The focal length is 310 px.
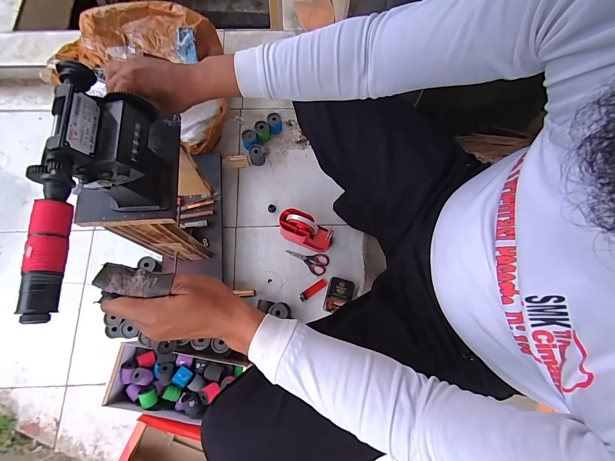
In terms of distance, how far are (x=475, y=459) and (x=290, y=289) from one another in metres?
0.601

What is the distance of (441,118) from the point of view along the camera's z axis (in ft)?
1.724

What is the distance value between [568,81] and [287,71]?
32.2 cm

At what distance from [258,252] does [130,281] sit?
1.791ft

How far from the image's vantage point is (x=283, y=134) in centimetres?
97.0

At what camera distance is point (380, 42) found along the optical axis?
1.220 ft

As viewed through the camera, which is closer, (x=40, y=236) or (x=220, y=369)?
(x=40, y=236)

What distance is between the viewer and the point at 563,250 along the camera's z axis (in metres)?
0.261

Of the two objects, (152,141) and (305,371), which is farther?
(152,141)

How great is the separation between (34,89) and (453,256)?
52.48 inches

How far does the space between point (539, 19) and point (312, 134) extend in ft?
1.372

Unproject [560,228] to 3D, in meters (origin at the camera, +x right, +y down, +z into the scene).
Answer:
(0.220, -0.002, 0.267)

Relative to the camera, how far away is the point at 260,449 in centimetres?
37.7

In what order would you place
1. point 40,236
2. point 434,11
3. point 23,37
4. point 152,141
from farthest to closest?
point 23,37 → point 152,141 → point 434,11 → point 40,236

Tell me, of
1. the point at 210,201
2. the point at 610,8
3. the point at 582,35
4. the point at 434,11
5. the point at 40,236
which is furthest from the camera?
the point at 210,201

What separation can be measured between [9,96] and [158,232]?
3.058 ft

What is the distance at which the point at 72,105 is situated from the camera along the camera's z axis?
331 millimetres

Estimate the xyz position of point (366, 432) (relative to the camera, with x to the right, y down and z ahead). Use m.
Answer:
(0.065, 0.224, 0.339)

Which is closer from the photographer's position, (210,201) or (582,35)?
(582,35)

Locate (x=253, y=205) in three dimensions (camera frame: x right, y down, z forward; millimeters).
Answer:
(-158, -72, 892)

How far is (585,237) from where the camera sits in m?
0.245

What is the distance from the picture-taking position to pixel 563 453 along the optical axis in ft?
0.708

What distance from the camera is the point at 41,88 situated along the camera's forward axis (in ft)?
3.303
